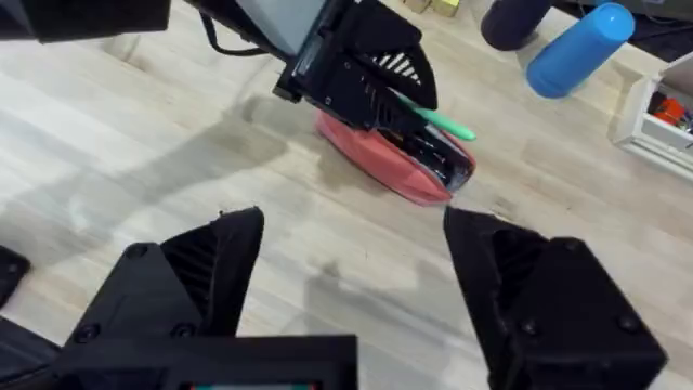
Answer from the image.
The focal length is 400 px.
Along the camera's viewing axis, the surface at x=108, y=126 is 55 centimeters out.
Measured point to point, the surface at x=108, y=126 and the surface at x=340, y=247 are 36 centimeters apart.
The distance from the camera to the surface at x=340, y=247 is 54 centimeters.
